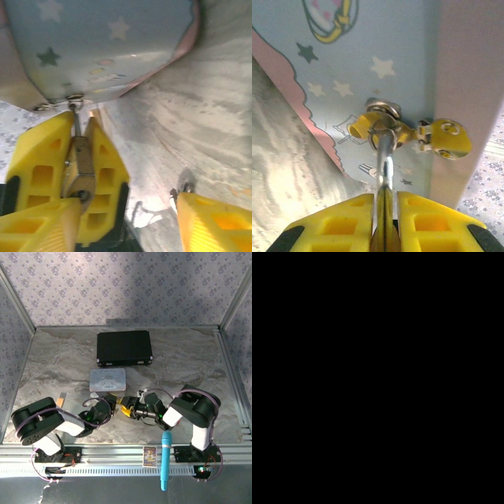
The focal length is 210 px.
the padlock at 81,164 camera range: 8.7 cm
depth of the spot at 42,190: 9.4 cm
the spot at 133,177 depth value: 24.5 cm
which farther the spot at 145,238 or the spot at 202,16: the spot at 145,238
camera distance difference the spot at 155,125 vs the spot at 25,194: 5.0 cm
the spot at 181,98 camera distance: 10.1 cm
